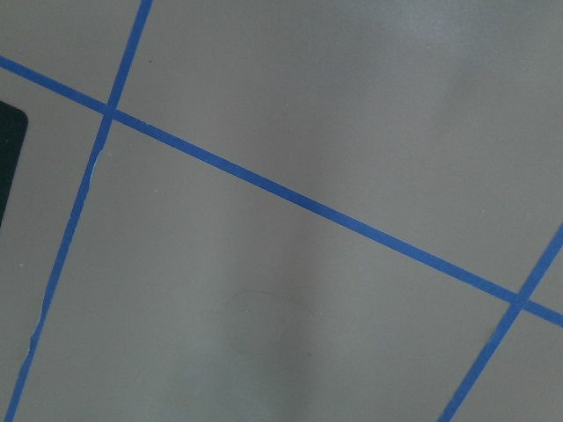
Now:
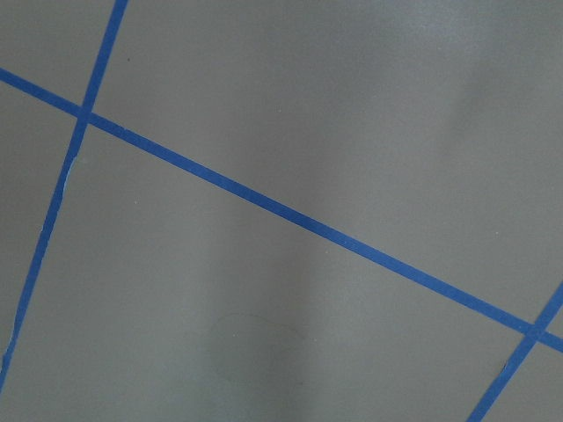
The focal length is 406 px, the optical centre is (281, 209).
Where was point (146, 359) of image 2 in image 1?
[166, 336]
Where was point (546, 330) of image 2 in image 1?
[530, 298]
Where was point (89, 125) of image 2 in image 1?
[114, 121]
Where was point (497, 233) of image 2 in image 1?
[483, 211]
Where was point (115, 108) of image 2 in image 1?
[138, 105]
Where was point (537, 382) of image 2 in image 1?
[523, 347]
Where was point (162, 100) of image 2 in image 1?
[180, 97]
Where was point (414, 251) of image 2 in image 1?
[410, 229]
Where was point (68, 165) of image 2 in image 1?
[94, 158]
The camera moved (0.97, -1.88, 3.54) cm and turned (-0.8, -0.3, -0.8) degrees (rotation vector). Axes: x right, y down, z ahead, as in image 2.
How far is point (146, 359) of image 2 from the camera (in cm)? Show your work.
In image 1: (166, 336)
Lens distortion: small
With the camera's turn undone = (166, 336) rotated by (0.8, 0.3, 0.8) degrees = (167, 328)
Parallax in y = 328 - 359 = -31 px
Pixels from centre = 328 - 209 = 119 px
Depth = (focal length * move down - pixels from centre * move ahead) / parallax = (406 * (-1.88) - 119 * 3.54) / (-31) = (-763.28 - 421.26) / (-31) = -1184.54 / (-31) = 38.2 cm
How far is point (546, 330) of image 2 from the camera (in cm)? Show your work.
In image 1: (530, 298)
Lens distortion: small
With the camera's turn undone = (530, 298) rotated by (0.8, 0.3, 0.8) degrees = (531, 296)
Parallax in y = 296 - 330 = -34 px
Pixels from centre = 296 - 209 = 87 px
Depth = (focal length * move down - pixels from centre * move ahead) / parallax = (406 * (-1.88) - 87 * 3.54) / (-34) = (-763.28 - 307.98) / (-34) = -1071.26 / (-34) = 31.5 cm
